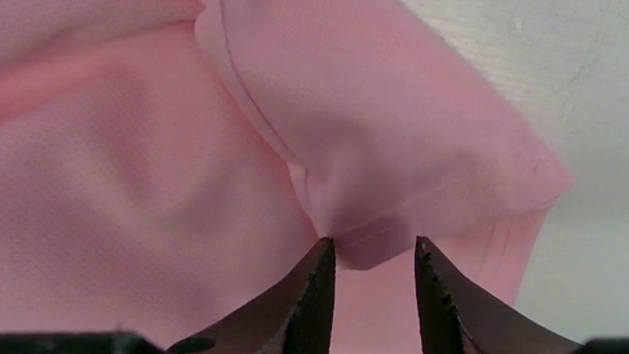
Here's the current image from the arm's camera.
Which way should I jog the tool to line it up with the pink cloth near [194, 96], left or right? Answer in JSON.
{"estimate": "left"}
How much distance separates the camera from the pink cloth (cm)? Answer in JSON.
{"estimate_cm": 14}
